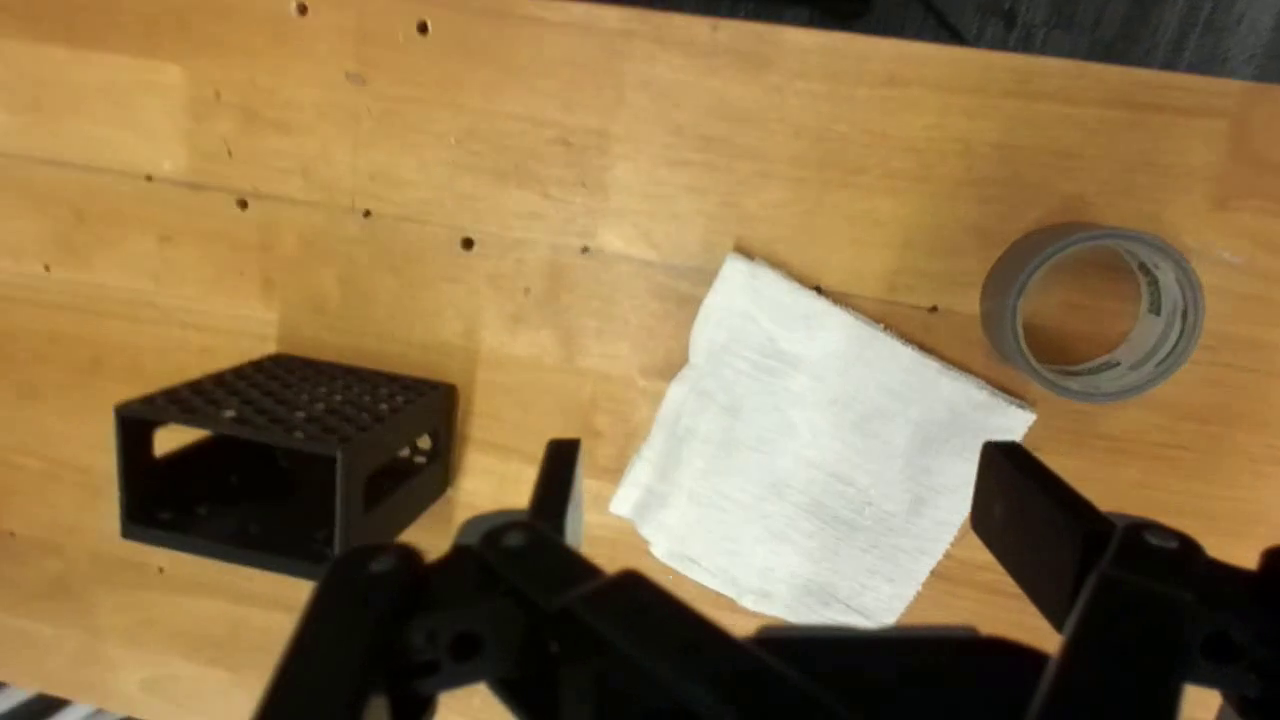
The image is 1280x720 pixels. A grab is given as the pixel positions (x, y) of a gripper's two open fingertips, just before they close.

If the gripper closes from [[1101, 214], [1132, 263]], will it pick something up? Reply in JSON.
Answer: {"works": false, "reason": "finger_hits_object"}

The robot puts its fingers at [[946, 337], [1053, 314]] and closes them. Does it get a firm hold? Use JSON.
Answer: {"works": true}

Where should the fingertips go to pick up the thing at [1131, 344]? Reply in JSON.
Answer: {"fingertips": [[1101, 266], [1133, 211]]}

